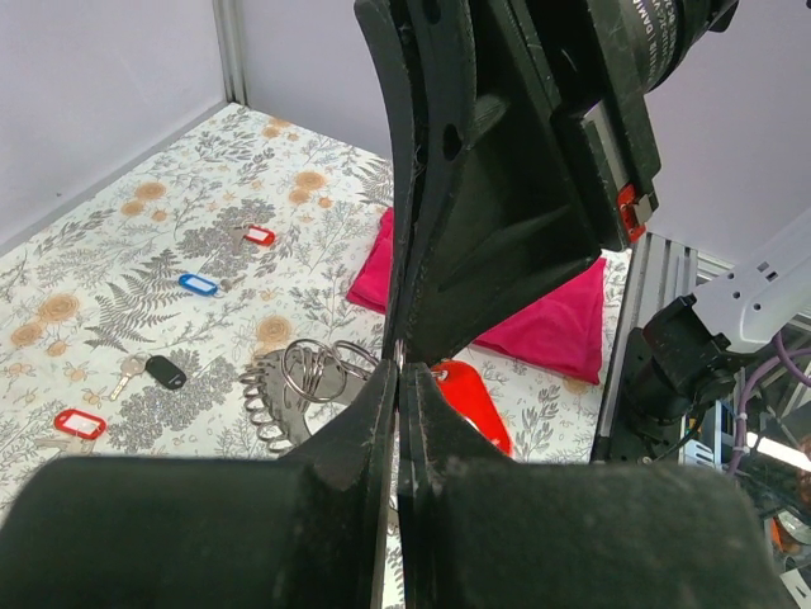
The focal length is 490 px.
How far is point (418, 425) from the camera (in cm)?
9.3
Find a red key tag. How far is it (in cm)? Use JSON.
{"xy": [71, 421], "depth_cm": 46.1}
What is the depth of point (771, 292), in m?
0.400
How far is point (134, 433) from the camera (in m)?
0.463
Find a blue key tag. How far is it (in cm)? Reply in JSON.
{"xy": [195, 284], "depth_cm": 58.0}
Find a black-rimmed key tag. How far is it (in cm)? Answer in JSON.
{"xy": [161, 368], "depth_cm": 50.6}
